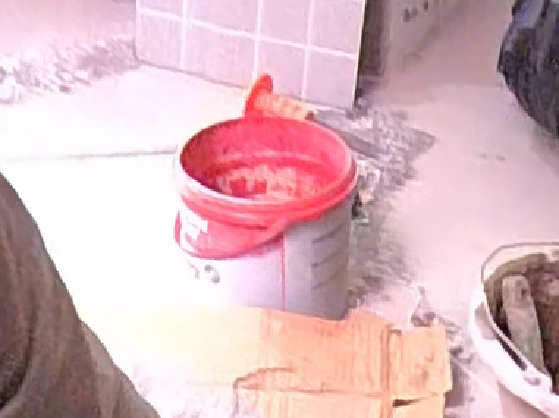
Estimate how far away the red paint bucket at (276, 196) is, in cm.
92.5
